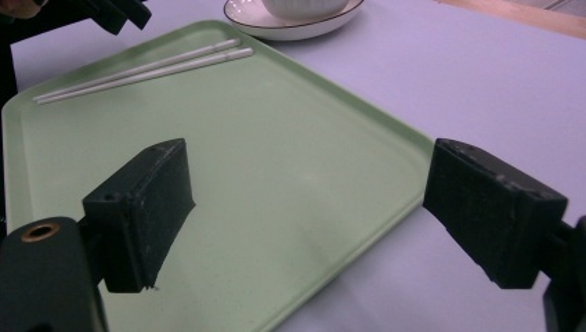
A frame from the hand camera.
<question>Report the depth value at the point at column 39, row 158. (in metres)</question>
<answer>0.271 m.</answer>
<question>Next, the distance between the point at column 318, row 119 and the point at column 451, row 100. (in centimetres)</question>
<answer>11.6 cm.</answer>
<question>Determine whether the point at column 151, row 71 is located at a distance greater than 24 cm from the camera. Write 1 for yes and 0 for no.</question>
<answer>1</answer>
